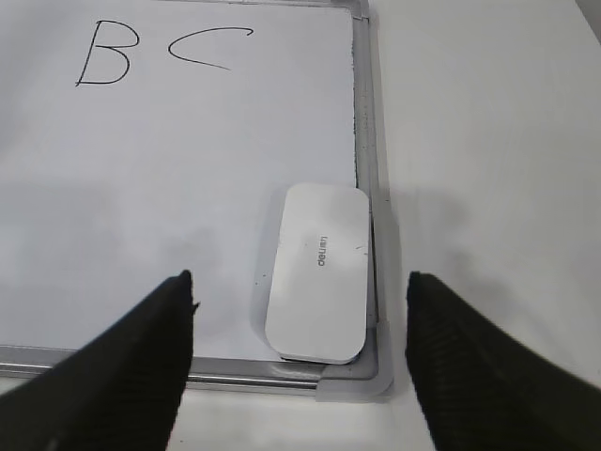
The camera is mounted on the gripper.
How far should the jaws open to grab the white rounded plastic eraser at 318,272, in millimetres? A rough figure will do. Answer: 60 millimetres
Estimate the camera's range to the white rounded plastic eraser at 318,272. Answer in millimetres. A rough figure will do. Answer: 297 millimetres
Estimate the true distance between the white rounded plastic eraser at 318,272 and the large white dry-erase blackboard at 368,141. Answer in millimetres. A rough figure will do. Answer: 167 millimetres
